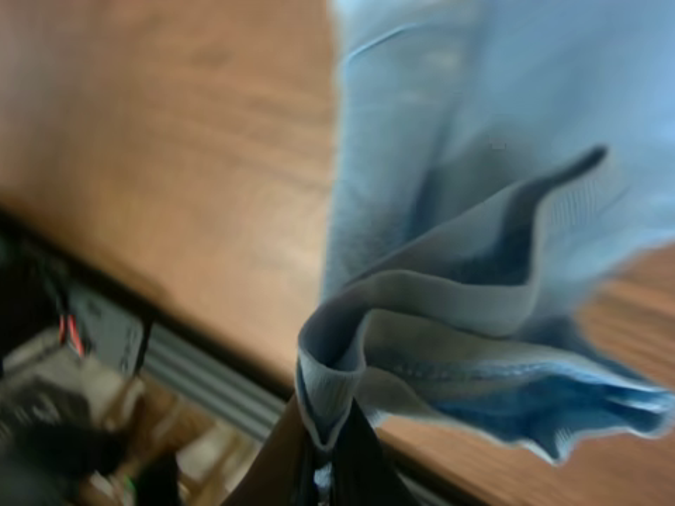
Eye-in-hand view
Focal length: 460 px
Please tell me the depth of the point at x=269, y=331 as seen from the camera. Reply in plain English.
In camera coordinates, the point at x=269, y=331 has a depth of 339mm.
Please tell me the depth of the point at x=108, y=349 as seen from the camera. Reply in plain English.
In camera coordinates, the point at x=108, y=349 has a depth of 367mm.
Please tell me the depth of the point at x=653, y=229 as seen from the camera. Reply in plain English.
In camera coordinates, the point at x=653, y=229 has a depth of 231mm.
